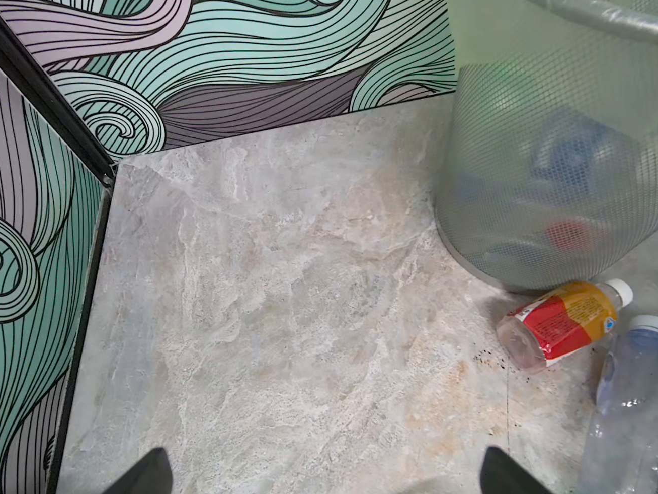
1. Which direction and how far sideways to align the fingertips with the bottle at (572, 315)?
Right by 237mm
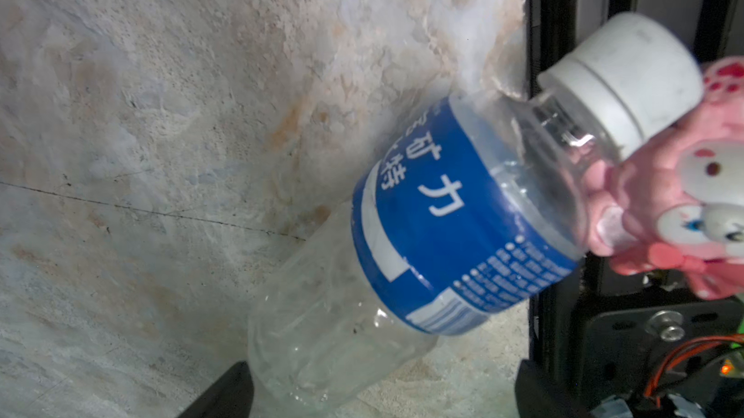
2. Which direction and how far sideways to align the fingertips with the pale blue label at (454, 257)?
Right by 19mm
